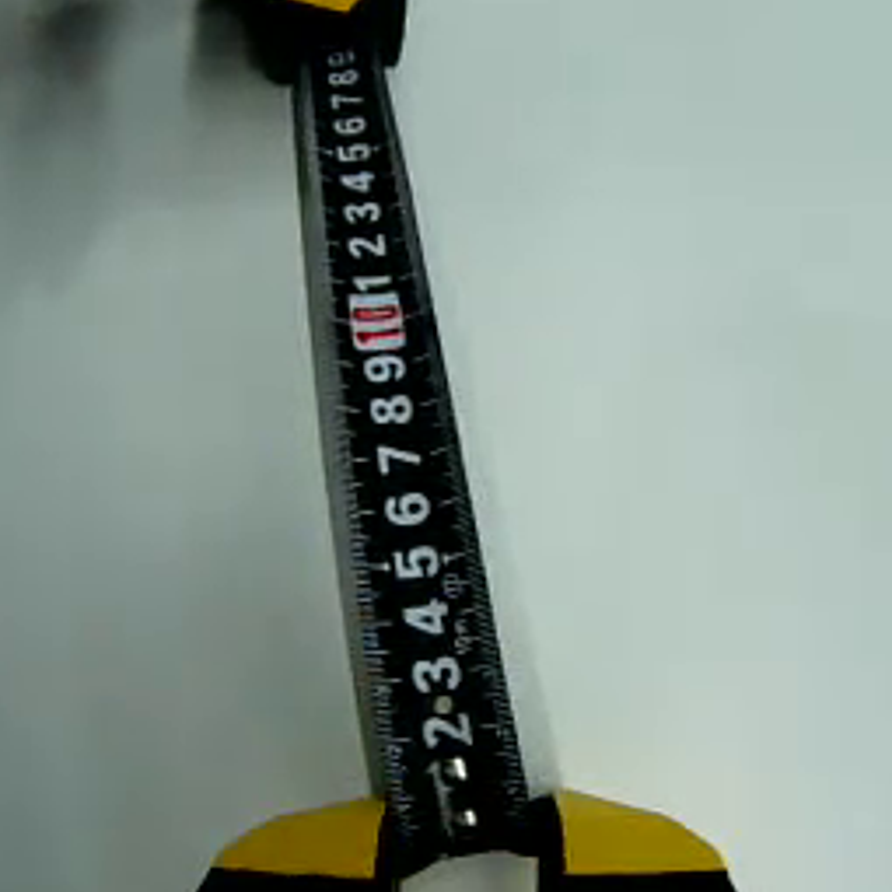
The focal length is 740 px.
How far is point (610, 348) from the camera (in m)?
0.159
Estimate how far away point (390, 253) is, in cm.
14.8
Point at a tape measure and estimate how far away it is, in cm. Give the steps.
Position in the image: (418, 606)
Endpoints: (330, 467), (460, 442)
Size in pixels = √((460 - 330)² + (467 - 442)²) = 132 px
Actual size ≈ 2.3 cm
Depth = focal length × actual size / size in pixels = 740 × 2.3 / 132 = 12.9 cm
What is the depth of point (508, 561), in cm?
14.3
